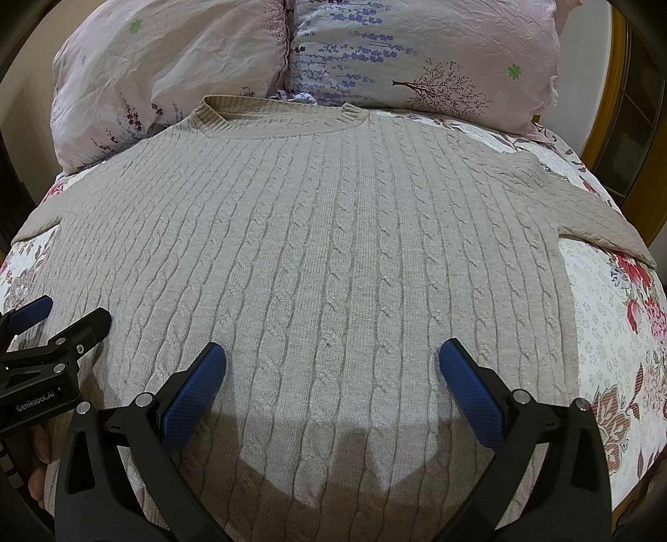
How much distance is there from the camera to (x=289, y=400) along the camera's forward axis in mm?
98

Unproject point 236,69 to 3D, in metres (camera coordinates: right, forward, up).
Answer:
(-0.116, 0.214, 0.239)

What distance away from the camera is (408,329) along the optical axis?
0.117 metres

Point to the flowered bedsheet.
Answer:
[617, 334]

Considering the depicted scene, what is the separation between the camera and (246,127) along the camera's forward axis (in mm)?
233

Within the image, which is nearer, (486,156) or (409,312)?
(409,312)

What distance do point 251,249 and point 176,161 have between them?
0.513 feet

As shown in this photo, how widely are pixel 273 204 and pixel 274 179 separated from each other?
2.8cm

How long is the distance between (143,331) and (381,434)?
130 mm

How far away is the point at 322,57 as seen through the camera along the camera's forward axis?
8.96 inches

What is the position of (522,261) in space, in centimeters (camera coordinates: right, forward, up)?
(12.6, 14.1, 0.8)

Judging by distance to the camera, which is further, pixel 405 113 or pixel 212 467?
pixel 405 113

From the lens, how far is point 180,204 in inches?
6.44

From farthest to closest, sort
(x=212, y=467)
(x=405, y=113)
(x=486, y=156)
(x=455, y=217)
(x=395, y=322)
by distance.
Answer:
1. (x=405, y=113)
2. (x=486, y=156)
3. (x=455, y=217)
4. (x=395, y=322)
5. (x=212, y=467)

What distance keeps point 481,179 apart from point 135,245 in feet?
0.922

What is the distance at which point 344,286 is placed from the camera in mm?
130

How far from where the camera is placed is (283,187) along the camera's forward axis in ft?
0.569

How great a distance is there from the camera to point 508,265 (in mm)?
139
